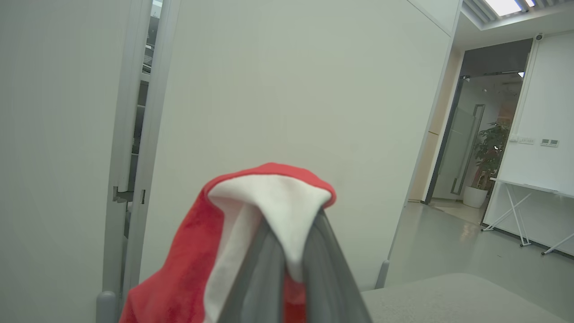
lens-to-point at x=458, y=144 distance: 370.5 cm
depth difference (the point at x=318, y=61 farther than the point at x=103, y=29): 22.0 cm
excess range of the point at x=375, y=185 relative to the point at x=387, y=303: 34.6 cm
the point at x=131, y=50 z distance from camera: 44.9 cm
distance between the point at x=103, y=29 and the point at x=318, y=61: 51.3 cm
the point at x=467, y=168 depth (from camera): 389.3 cm
